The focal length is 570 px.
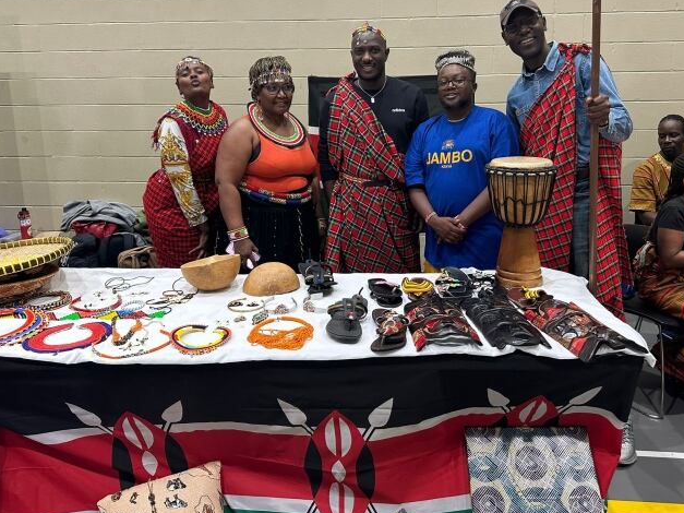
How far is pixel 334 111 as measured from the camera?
2.49 metres

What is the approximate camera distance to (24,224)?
4.33 meters

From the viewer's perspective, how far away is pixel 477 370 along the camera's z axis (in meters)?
1.45

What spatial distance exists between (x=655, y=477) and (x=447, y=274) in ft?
3.67

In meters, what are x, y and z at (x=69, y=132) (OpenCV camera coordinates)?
(-2.05, -0.93, 4.40)

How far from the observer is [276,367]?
1493 mm

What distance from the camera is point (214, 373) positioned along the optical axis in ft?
4.96

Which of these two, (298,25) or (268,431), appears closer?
(268,431)

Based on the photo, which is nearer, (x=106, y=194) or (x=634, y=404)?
(x=634, y=404)

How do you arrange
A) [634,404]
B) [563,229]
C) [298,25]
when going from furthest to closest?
1. [298,25]
2. [634,404]
3. [563,229]

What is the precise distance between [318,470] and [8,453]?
2.88ft

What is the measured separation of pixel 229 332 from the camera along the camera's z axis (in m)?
1.60

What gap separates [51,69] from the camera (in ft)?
14.1

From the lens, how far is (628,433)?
2172mm

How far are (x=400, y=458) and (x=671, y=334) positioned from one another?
160 cm

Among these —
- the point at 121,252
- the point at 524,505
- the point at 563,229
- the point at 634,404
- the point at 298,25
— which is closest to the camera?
the point at 524,505

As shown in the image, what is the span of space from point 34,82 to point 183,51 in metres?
1.16

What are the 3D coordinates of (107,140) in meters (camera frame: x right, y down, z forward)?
(-1.76, -0.87, 4.37)

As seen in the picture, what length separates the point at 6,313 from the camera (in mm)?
1751

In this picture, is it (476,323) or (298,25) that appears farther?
(298,25)

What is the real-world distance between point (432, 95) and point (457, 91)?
4.80 feet

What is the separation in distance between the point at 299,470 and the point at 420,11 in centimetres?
330

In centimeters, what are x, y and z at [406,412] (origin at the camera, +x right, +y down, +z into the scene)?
(17, 41, 150)
